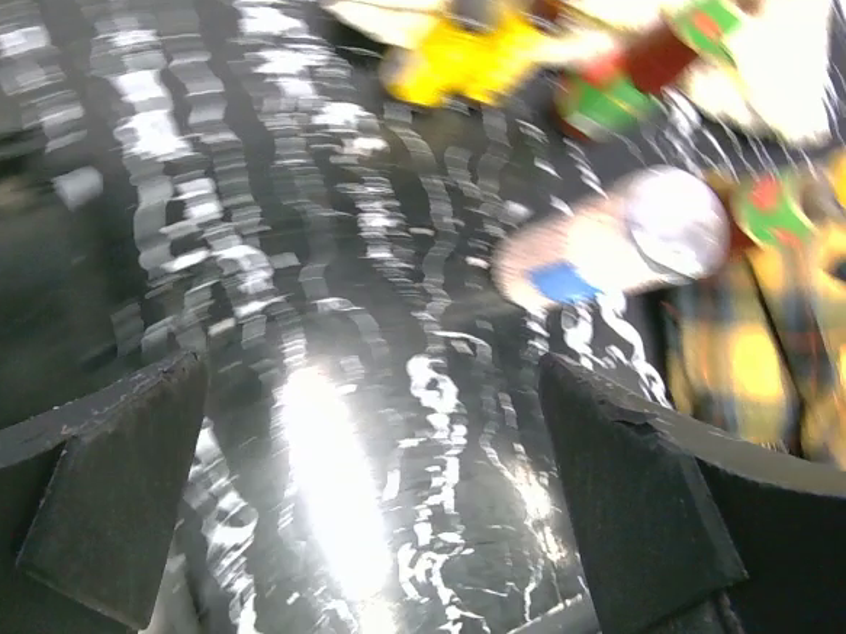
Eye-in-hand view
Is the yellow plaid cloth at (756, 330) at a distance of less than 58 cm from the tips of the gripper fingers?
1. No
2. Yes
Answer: 2
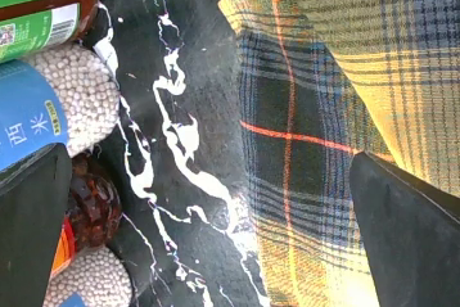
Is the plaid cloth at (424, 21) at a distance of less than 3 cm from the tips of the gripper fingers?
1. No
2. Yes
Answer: 1
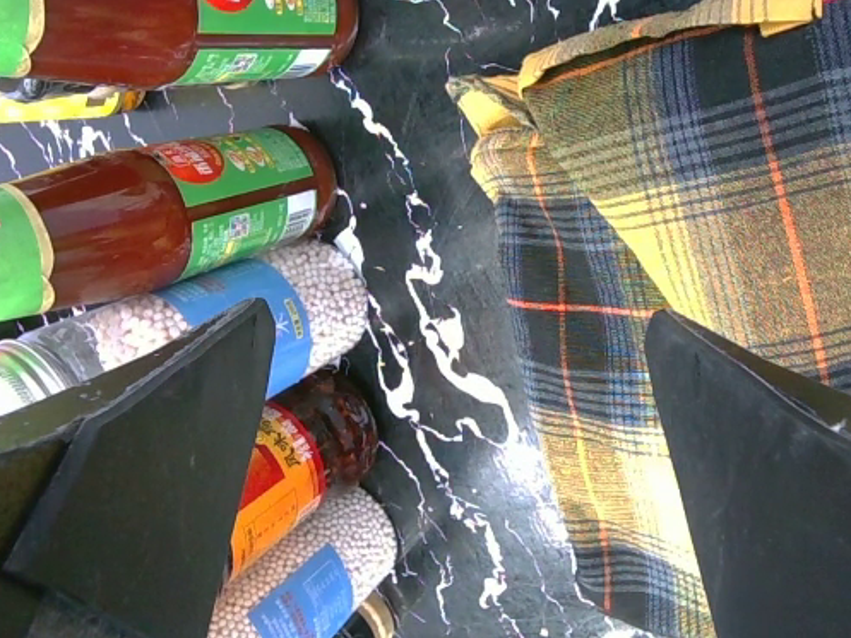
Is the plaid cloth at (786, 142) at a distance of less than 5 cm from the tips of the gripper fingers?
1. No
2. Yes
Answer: 1
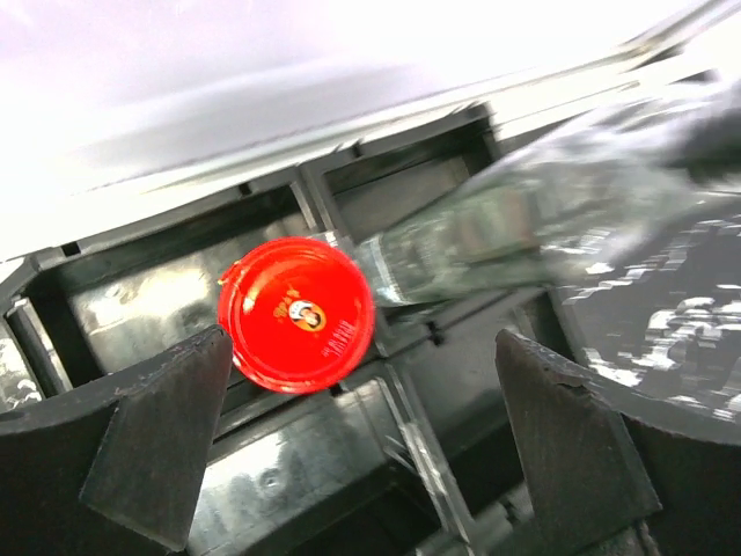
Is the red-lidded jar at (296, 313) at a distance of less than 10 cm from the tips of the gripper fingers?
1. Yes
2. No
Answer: 1
